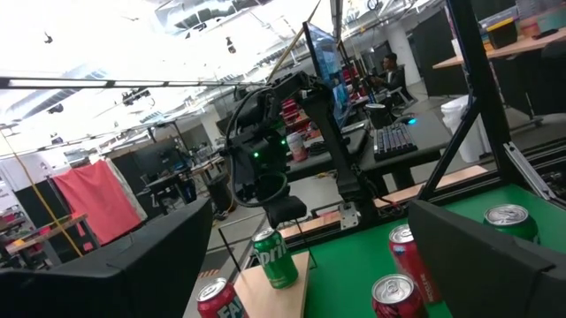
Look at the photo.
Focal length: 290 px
- the red Coca-Cola can at (398, 303) distance (gripper tips) (cm): 31.1
